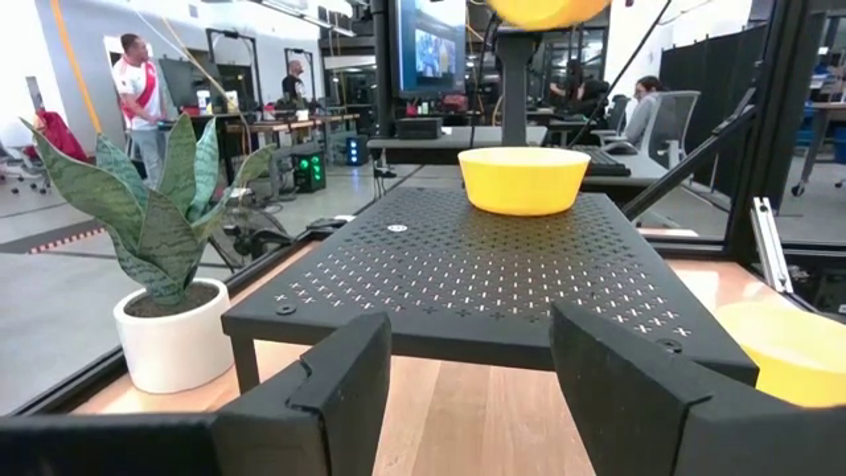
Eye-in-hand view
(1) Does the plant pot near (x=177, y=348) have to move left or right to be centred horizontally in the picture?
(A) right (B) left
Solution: (A) right
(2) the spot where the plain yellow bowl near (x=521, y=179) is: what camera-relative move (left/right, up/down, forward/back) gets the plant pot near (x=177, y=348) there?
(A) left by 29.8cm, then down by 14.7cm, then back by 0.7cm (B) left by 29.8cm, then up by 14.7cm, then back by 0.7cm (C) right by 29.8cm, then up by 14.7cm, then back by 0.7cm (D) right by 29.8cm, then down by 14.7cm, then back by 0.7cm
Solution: (C) right by 29.8cm, then up by 14.7cm, then back by 0.7cm
